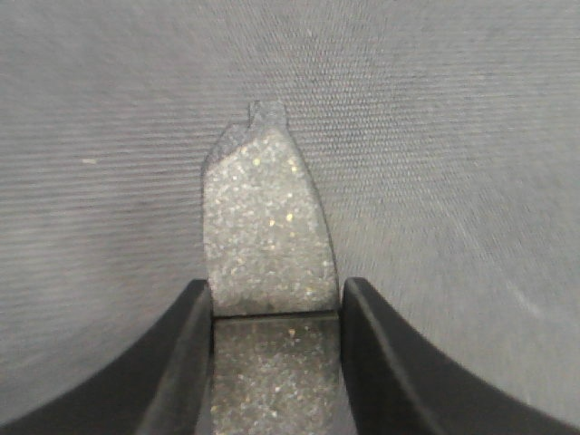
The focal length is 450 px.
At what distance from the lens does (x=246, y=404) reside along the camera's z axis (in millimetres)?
111

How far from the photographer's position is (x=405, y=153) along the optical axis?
0.609 feet

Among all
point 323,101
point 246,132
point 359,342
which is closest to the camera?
point 359,342

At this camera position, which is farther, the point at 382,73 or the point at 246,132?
the point at 382,73

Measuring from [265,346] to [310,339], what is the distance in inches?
0.44

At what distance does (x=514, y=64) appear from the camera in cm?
20.2

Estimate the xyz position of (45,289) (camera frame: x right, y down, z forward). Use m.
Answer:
(-0.079, 0.031, 0.152)

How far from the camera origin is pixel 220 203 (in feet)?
0.383

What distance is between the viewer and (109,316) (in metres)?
0.155

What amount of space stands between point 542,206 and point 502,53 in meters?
0.070

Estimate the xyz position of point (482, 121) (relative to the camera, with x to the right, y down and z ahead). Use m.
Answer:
(0.088, -0.033, 0.195)

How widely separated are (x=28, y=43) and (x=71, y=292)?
9.1cm

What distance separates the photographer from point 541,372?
0.606 ft

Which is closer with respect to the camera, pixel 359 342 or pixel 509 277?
pixel 359 342

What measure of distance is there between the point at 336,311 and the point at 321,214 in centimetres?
2.5

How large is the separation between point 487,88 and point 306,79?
82 mm

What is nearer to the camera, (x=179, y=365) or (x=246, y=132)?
(x=179, y=365)

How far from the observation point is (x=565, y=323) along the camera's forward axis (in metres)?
0.190

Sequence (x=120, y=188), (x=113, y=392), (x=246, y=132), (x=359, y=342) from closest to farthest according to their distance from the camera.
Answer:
(x=113, y=392)
(x=359, y=342)
(x=246, y=132)
(x=120, y=188)

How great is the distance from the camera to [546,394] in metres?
0.184

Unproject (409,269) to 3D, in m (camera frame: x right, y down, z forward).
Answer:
(0.052, 0.029, 0.179)

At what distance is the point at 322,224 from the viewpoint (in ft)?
0.377

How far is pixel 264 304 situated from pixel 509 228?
0.129 meters
